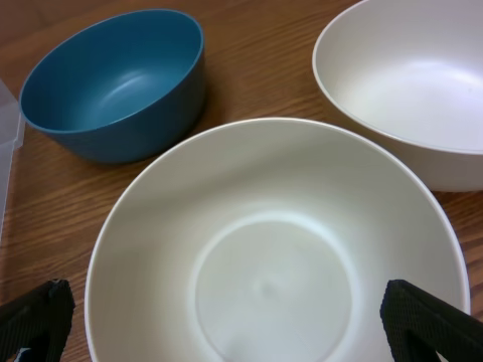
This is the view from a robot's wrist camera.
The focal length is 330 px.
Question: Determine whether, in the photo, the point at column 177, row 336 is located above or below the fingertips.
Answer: In the photo, the point at column 177, row 336 is below the fingertips.

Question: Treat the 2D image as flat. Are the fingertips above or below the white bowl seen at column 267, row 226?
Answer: The fingertips appear below the white bowl seen at column 267, row 226 in the 2D image.

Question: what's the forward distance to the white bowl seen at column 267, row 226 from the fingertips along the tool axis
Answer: 0.120 metres in the pointing direction.

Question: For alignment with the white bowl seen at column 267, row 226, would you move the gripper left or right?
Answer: From what I can see, right.

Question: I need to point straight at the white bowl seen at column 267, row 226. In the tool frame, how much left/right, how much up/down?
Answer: It's 0.030 metres to the right and 0.052 metres down in the gripper's frame.

